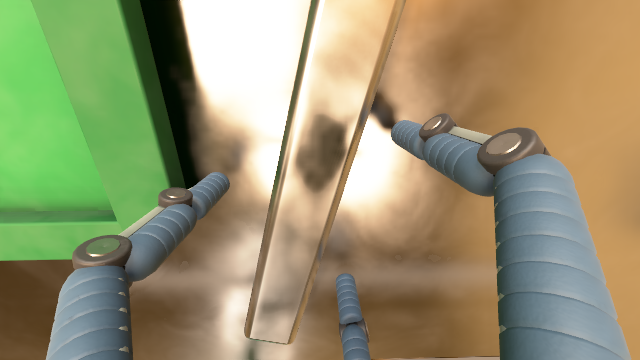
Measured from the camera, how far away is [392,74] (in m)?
0.151

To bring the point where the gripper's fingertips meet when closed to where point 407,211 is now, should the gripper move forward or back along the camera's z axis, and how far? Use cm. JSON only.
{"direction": "forward", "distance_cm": 2.4}

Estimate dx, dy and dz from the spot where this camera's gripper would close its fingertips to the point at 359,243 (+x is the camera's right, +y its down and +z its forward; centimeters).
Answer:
(3.3, 3.7, 3.5)

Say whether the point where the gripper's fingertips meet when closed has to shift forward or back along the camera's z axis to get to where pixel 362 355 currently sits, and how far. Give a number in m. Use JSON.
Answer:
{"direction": "back", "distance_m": 0.033}

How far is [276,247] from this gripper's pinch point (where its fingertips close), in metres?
0.049

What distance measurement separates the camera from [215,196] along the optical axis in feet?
0.446

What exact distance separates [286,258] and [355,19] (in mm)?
162

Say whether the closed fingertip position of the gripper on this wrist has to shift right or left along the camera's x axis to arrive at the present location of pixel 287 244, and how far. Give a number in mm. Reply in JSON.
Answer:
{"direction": "left", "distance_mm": 26}

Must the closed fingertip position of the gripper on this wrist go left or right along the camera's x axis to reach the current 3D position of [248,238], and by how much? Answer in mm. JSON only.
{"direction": "left", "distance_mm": 62}

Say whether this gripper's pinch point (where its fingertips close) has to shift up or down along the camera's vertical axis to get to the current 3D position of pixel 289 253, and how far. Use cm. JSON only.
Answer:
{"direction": "down", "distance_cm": 3.9}

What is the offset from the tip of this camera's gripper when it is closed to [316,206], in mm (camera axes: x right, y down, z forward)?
(-4, 1, -2)

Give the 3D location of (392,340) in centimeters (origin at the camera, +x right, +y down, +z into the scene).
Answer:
(7.8, 17.2, 25.0)

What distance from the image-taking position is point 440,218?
0.193 m

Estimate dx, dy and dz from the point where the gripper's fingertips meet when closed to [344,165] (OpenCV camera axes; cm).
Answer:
(1.5, -2.7, -1.3)

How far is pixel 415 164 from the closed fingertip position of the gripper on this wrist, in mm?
76

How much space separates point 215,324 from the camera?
236 millimetres

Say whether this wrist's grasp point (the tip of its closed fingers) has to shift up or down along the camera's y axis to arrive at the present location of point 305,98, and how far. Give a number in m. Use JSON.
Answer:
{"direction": "up", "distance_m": 0.065}

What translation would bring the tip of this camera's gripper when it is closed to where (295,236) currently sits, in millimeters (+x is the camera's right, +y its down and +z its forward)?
(-20, 24, 7)

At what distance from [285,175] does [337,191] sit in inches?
1.46

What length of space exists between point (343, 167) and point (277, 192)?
1.90 inches
